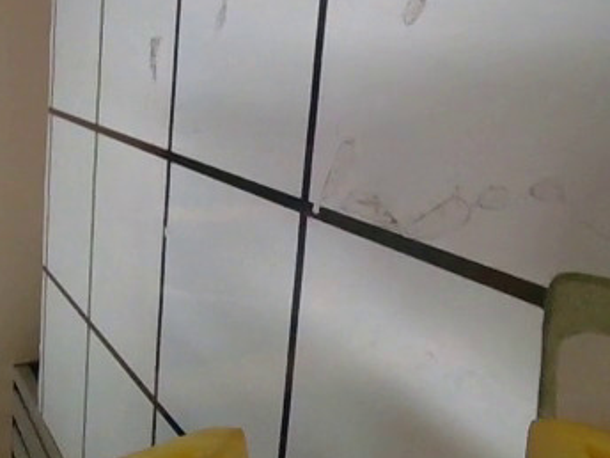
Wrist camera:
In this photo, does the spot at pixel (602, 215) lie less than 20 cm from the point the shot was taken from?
yes
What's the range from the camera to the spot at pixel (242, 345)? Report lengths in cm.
The camera is 22 cm from the spot at pixel (242, 345).
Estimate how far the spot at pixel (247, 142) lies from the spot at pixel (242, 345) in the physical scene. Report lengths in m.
~0.06 m
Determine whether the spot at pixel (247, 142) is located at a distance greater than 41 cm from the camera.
no
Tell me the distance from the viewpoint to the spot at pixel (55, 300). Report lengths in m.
About 0.44 m from the camera.
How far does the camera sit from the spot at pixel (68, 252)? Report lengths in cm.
Roughly 41 cm from the viewpoint.
